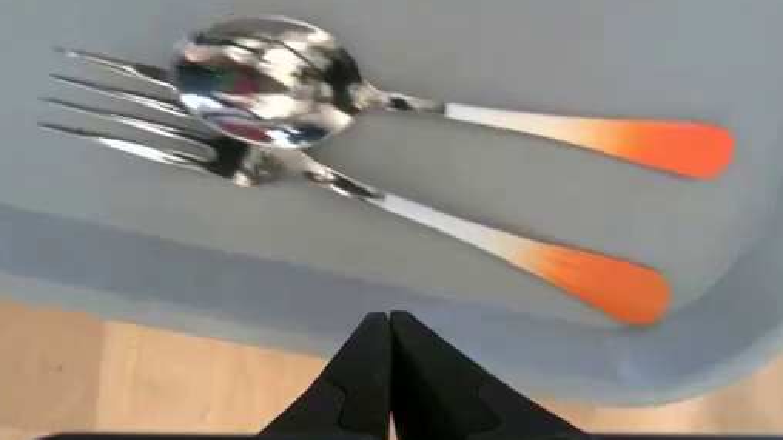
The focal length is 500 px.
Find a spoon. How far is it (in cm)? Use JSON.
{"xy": [273, 84], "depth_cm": 14.2}
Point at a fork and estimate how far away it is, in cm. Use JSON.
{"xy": [621, 287], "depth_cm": 17.8}
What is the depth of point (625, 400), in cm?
18.2
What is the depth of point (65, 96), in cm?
14.3
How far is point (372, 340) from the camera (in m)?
0.089
